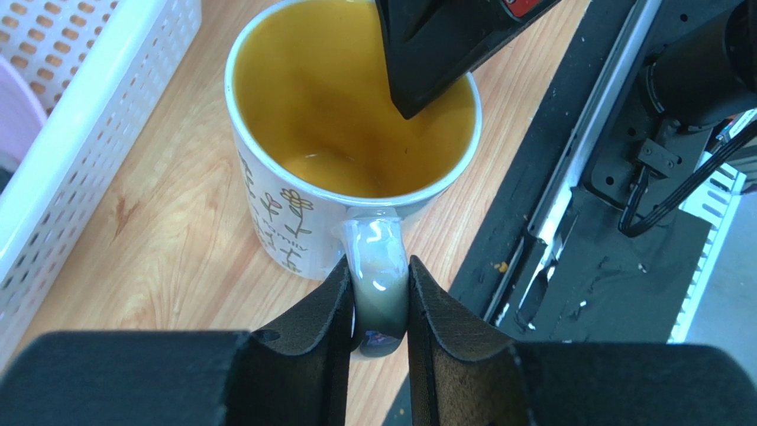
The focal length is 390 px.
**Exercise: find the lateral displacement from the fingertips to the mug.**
From here, 0.020 metres left.

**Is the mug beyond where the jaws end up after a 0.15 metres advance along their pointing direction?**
no

